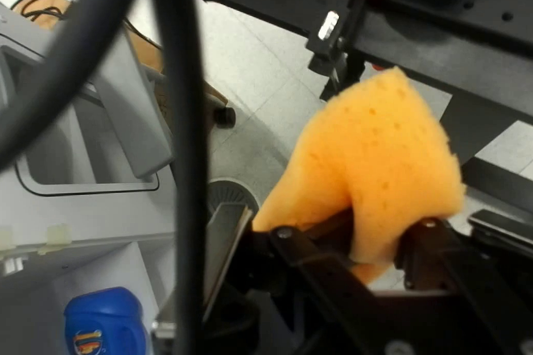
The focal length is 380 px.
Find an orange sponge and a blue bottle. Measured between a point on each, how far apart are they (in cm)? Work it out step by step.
Orange sponge: at (374, 163), depth: about 12.3 cm
Blue bottle: at (103, 331), depth: about 38.4 cm
Offset across the image: about 28.4 cm
Depth offset = 38.4 - 12.3 = 26.1 cm
Distance = sqrt(offset across the image^2 + depth offset^2) = sqrt(28.4^2 + 26.1^2) = 38.6 cm
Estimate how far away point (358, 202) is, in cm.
12.8
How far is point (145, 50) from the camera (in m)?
0.795
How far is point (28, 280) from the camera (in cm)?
39.3
